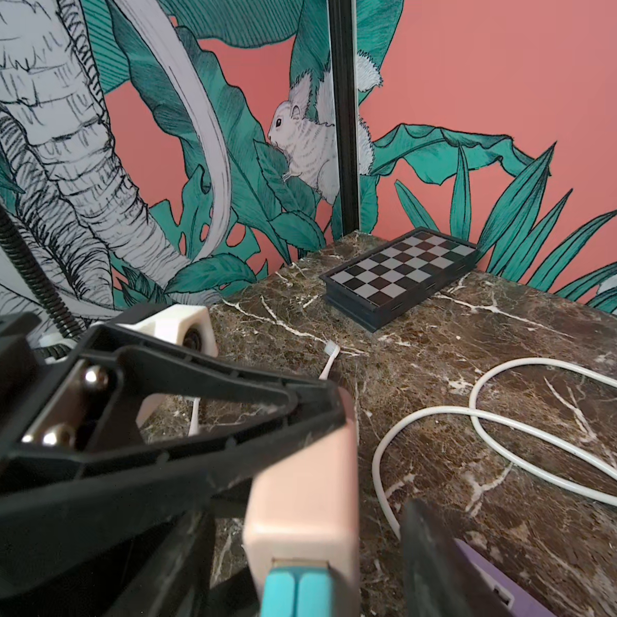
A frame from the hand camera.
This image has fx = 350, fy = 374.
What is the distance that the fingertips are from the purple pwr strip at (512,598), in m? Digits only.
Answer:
0.219
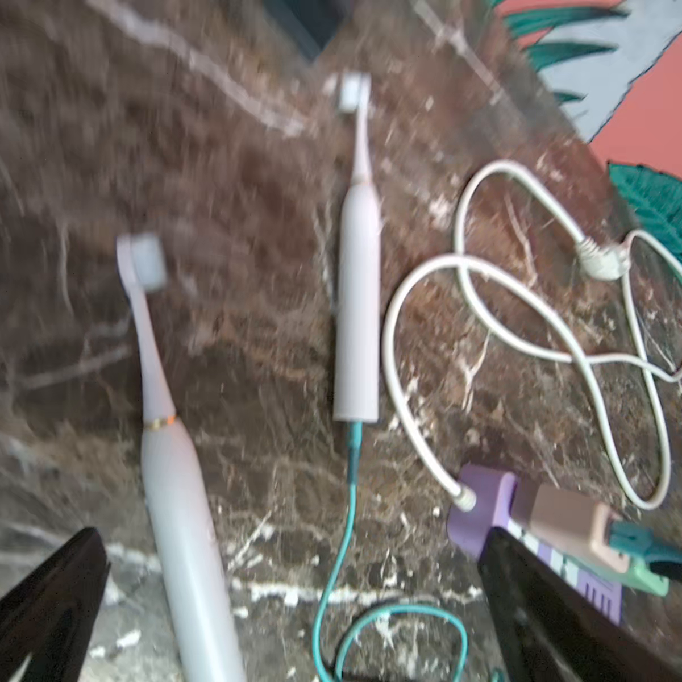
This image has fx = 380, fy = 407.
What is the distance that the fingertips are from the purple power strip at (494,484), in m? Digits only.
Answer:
0.199
